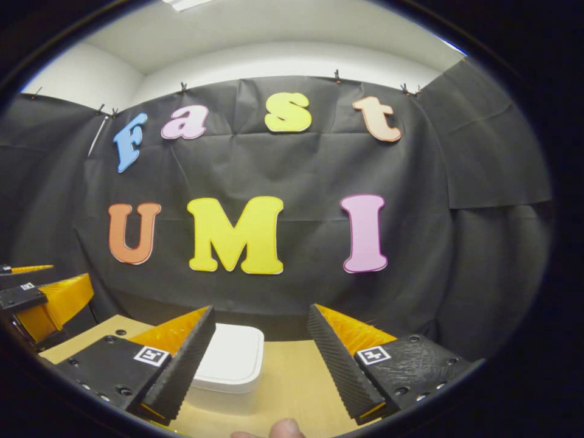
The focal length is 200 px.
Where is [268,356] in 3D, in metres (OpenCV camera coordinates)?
(-0.060, 0.561, 0.533)

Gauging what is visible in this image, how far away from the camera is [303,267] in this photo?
2.093ft

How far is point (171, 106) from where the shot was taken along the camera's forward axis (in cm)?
70.0

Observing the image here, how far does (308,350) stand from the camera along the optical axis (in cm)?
57.7

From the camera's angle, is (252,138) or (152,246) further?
(252,138)

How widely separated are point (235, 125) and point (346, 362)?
87.4cm

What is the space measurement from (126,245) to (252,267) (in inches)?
21.80

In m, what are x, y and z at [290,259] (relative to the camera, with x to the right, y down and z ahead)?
(-0.003, 0.154, 0.642)

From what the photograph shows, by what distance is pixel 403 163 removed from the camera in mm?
653

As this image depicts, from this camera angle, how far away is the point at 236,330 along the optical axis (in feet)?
1.15

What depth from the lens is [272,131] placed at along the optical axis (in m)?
0.71

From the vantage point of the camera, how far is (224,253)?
631 mm

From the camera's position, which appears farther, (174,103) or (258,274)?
(174,103)

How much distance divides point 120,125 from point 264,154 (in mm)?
955

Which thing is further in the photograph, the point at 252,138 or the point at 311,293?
the point at 252,138

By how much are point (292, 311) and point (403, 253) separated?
1.549 ft

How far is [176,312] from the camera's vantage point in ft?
1.89

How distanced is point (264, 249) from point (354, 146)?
0.55 m

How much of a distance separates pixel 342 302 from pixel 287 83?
1125 millimetres

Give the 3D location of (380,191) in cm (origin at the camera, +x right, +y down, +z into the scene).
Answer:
(32.6, -11.2, 65.1)

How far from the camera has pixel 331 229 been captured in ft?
2.14
